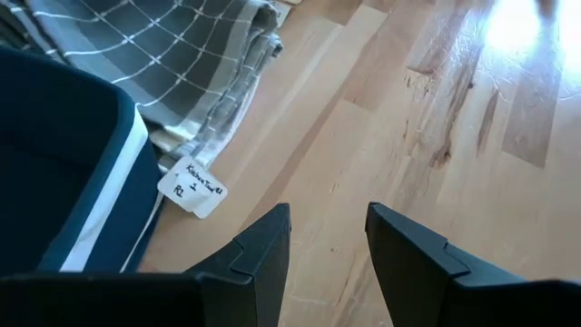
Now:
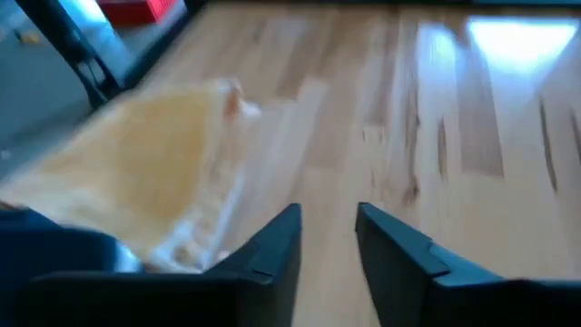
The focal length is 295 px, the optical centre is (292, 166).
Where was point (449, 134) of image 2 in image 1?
[500, 108]
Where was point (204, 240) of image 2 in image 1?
[214, 140]
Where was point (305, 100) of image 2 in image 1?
[356, 26]
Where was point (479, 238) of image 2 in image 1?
[498, 218]
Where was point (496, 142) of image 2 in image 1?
[547, 129]
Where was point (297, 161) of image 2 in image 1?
[331, 88]
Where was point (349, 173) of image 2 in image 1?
[384, 116]
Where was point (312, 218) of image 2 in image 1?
[333, 151]
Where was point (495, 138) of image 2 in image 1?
[547, 125]
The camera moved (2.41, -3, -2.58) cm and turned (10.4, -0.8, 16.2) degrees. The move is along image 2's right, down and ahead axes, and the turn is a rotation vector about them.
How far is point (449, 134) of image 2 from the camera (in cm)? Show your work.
Same point in image 1: (500, 108)
Lens distortion: small
With the camera's turn undone = (500, 108) rotated by (-10.4, 0.8, -16.2) degrees = (482, 107)
Shift in x = 482 − 449 = 33 px
Pixels from centre = 482 − 292 = 190 px
Depth = (focal length × move right − pixels from centre × move ahead) / shift = (295 × 2.41 − 190 × (-2.58)) / 33 = (710.95 − (-490.2)) / 33 = 1201.15 / 33 = 36.4 cm
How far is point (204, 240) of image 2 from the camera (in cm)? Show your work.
Same point in image 1: (214, 140)
Lens distortion: small
With the camera's turn undone = (214, 140) rotated by (-10.4, 0.8, -16.2) degrees = (221, 215)
Shift in y = 215 − 240 = -25 px
Pixels from centre = 215 − 166 = 49 px
Depth = (focal length × move down − pixels from centre × move ahead) / shift = (295 × (-3) − 49 × (-2.58)) / (-25) = (-885 − (-126.42)) / (-25) = -758.58 / (-25) = 30.3 cm
